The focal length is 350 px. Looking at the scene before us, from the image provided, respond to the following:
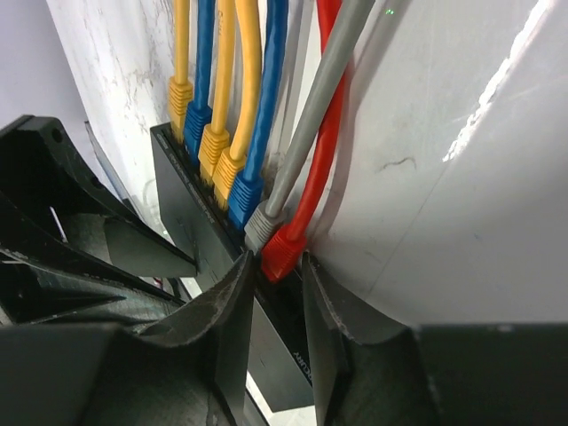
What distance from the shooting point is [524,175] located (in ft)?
0.222

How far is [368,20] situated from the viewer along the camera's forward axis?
82 millimetres

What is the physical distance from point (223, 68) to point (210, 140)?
0.031 m

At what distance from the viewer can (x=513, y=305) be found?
0.265 feet

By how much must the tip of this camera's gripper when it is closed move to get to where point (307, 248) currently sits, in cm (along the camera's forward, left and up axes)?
(0.1, -1.3, 0.6)

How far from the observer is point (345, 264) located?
131 mm

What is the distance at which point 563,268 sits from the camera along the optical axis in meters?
0.069

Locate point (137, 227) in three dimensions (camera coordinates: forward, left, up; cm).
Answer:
(20.8, 8.7, -0.8)

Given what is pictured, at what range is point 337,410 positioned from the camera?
0.069m

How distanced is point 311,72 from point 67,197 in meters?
0.161

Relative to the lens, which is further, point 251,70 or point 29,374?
point 251,70

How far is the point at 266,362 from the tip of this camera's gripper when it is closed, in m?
0.062

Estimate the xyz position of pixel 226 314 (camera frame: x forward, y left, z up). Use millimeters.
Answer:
(84, 14, -24)

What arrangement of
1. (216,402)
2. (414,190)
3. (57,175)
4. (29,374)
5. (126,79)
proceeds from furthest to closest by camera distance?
(126,79) → (57,175) → (414,190) → (216,402) → (29,374)

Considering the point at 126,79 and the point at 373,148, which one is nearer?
the point at 373,148

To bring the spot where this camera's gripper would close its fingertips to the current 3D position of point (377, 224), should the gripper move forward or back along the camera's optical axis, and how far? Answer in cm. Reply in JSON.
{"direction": "back", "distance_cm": 4.1}

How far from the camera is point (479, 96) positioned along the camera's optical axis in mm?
69

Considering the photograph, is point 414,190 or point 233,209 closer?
point 414,190

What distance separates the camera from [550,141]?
0.203ft

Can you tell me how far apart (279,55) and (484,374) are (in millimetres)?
97

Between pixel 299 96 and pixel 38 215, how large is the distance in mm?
163

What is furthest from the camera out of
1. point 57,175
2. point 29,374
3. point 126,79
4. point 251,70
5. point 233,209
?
point 126,79

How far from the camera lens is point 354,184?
4.31 inches

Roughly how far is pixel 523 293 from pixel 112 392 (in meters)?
0.083

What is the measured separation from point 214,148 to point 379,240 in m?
0.081

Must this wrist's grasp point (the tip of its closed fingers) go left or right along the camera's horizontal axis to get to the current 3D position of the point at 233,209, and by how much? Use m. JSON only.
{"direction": "left", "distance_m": 0.020}

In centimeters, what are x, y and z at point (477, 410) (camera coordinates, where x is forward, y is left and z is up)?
(3.0, -1.7, -1.7)
